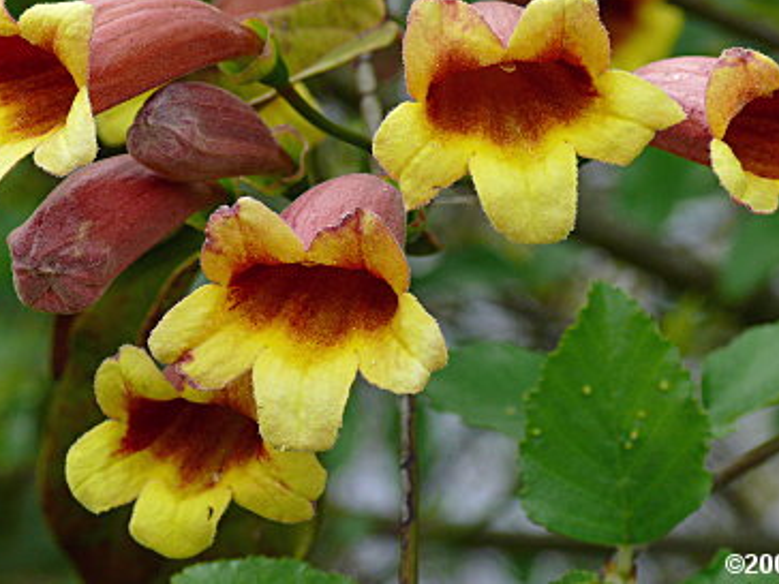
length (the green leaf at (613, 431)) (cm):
4
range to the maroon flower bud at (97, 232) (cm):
27
